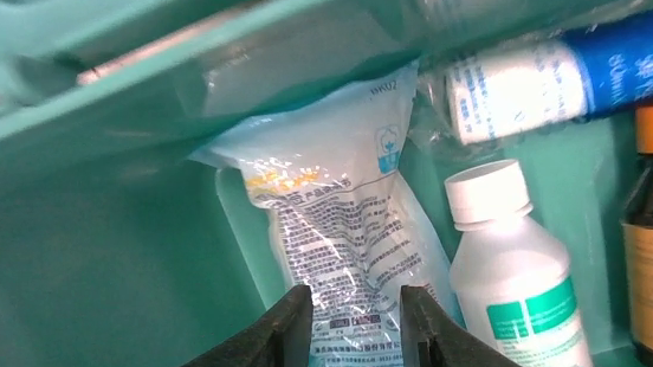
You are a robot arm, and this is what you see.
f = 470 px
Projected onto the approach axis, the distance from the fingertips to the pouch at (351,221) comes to 3.5 cm.
